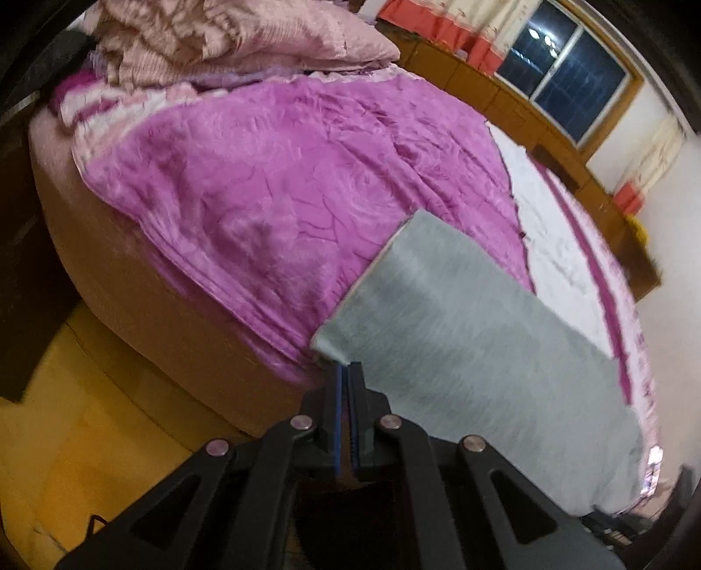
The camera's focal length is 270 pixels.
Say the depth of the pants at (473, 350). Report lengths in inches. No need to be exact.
roughly 5 in
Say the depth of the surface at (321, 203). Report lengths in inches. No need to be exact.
roughly 6 in
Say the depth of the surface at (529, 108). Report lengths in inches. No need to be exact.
roughly 53 in
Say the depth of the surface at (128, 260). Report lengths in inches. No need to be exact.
roughly 6 in
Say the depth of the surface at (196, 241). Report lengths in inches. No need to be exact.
roughly 5 in
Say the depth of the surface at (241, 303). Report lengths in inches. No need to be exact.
roughly 5 in
